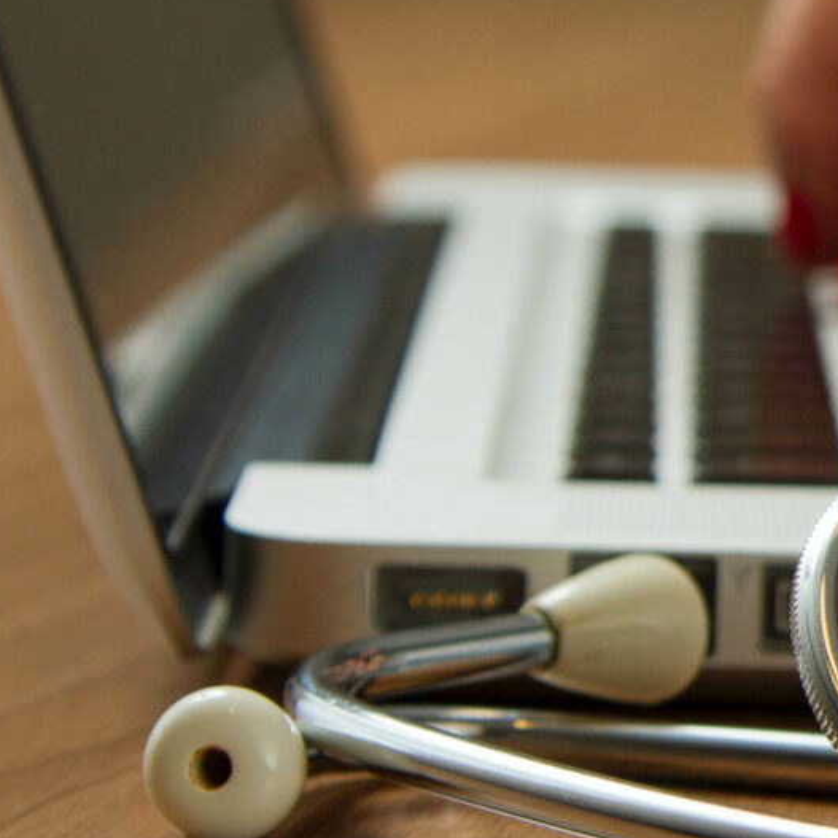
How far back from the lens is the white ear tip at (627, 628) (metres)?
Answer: 0.241 metres or so.
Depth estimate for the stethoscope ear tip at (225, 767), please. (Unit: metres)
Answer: The camera is 0.229 metres from the stethoscope ear tip at (225, 767).
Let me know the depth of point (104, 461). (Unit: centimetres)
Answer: Roughly 24.1 centimetres.
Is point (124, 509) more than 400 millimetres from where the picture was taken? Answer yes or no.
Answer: no
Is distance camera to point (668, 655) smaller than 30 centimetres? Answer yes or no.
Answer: yes
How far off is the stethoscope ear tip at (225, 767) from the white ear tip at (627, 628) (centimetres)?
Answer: Straight line: 3.4 centimetres.
